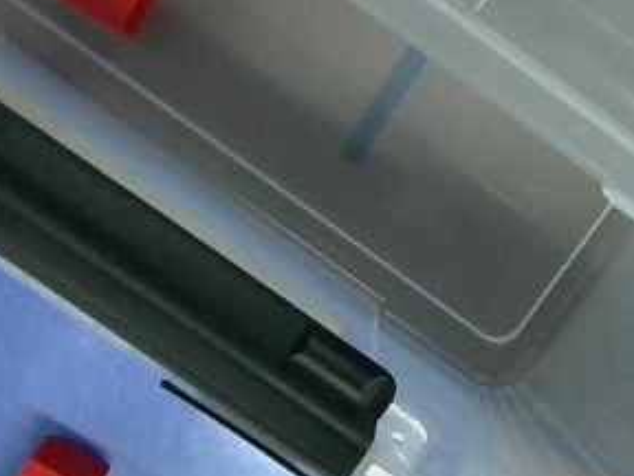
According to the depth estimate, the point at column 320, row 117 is 17.1 inches from the camera.
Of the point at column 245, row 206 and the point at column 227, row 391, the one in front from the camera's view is the point at column 227, row 391.
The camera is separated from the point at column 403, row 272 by 17.5 inches.
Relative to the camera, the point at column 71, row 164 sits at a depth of 10.8 inches.
